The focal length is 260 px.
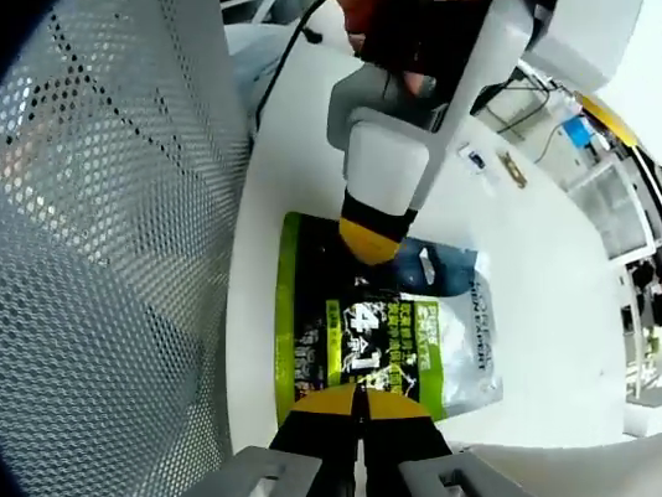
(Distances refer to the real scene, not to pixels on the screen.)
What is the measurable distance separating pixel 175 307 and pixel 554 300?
36.7cm

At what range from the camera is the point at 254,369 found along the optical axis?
0.103 meters

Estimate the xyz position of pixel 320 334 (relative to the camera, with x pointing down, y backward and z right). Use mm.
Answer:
(40, -118, -5)

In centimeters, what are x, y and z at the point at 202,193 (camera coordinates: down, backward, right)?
(-3.0, -12.7, -6.9)

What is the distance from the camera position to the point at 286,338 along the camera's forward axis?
0.369ft

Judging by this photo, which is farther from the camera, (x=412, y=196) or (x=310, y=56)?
(x=310, y=56)

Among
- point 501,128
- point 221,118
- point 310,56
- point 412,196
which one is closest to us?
point 412,196

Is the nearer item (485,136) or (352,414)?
(352,414)

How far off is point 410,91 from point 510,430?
0.236 m

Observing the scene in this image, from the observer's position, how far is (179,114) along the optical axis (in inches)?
4.03

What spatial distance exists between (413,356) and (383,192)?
99 mm

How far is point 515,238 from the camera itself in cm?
23.1

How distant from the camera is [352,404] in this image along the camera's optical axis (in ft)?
0.269

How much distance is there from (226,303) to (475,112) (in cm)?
82.2

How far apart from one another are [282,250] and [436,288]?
9.7 cm

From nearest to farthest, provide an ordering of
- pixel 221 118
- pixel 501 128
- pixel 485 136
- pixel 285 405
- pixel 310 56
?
pixel 285 405 < pixel 221 118 < pixel 310 56 < pixel 485 136 < pixel 501 128

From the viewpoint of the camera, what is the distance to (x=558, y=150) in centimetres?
171.0

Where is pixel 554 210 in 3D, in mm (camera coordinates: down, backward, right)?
(-82, -351, 409)

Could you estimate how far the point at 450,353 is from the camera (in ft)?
0.453

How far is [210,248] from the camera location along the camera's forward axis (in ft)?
0.403

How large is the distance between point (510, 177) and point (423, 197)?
321mm

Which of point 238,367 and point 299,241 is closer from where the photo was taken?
point 238,367

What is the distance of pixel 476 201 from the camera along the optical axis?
0.222m
